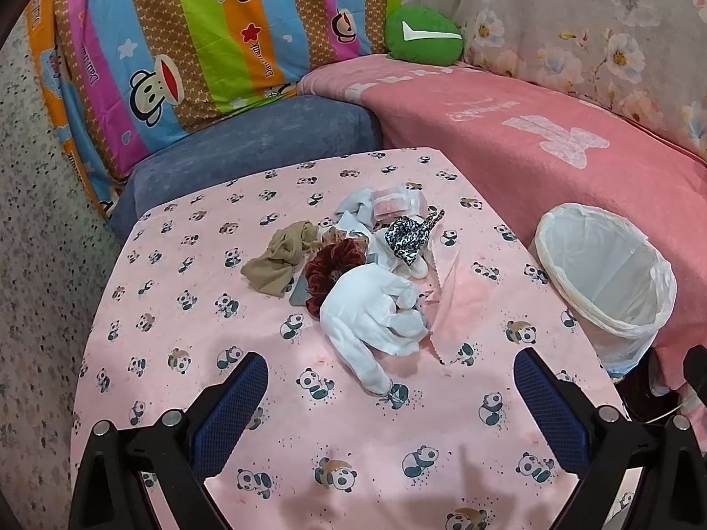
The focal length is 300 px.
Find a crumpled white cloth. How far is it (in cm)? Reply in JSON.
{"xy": [375, 317], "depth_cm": 24.0}
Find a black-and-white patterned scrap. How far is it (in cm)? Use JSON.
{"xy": [409, 242], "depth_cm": 31.2}
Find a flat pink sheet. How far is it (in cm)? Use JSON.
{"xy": [458, 298], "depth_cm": 32.3}
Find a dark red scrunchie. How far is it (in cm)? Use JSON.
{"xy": [331, 264], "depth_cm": 30.9}
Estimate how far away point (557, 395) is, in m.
0.077
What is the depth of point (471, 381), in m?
0.259
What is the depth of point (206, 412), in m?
0.069
